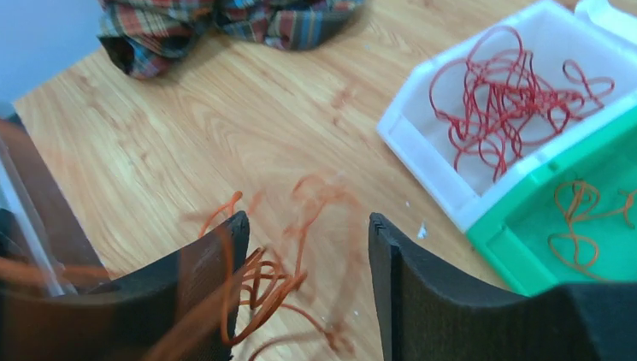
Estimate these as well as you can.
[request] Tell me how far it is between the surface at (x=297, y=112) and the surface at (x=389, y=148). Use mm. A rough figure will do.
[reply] About 107 millimeters.
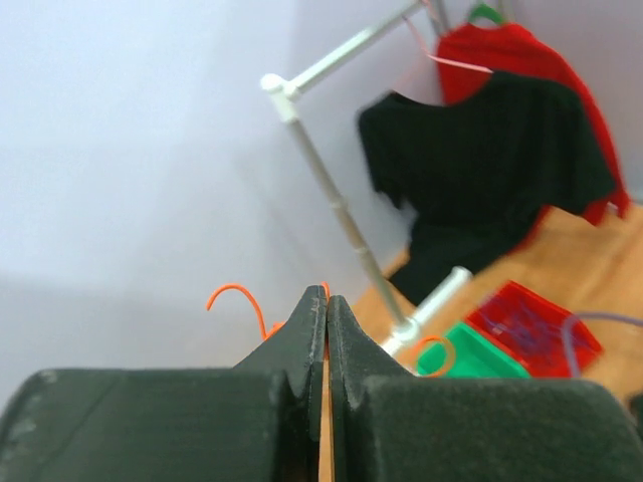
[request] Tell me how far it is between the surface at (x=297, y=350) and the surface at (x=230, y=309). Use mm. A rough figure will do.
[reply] About 796 millimeters.
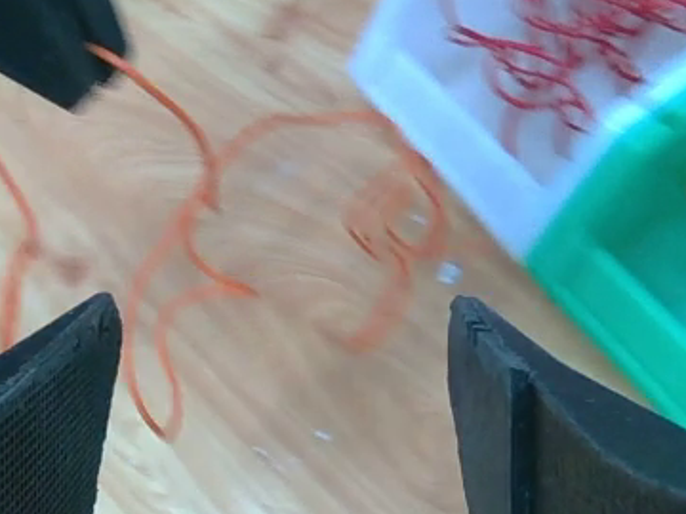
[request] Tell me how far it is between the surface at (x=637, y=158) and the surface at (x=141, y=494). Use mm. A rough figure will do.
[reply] About 227 millimeters.
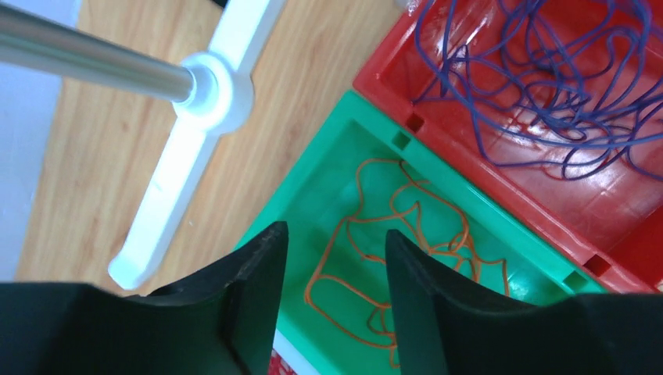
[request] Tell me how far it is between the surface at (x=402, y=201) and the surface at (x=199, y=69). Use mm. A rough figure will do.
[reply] About 166 millimeters.
